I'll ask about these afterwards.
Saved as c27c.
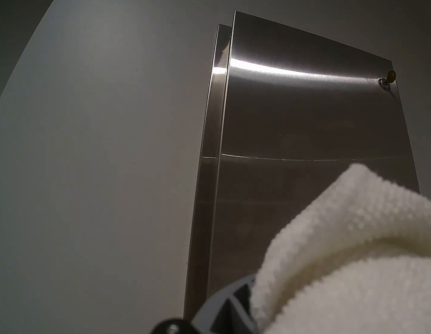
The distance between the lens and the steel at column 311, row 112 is 406 mm.
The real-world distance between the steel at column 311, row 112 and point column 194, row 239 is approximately 238 mm.
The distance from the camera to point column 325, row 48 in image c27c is 471 mm.
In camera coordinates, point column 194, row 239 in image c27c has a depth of 345 mm.
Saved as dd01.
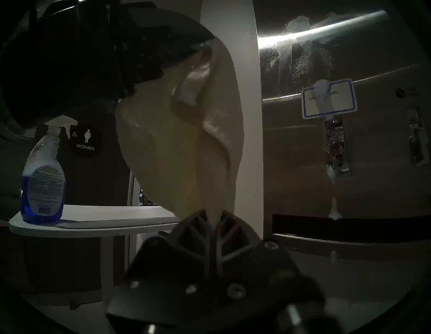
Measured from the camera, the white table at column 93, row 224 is 381 mm away.
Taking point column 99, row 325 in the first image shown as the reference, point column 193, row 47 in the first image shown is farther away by 188 mm.
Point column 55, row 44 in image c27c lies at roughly 454 mm from the camera.
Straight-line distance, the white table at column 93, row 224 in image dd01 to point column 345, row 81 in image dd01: 609 mm.
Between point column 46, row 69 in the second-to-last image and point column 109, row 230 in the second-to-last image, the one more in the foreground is point column 109, row 230 in the second-to-last image.
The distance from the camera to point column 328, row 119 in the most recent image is 235 mm.
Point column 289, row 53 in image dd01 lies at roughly 294 mm from the camera.
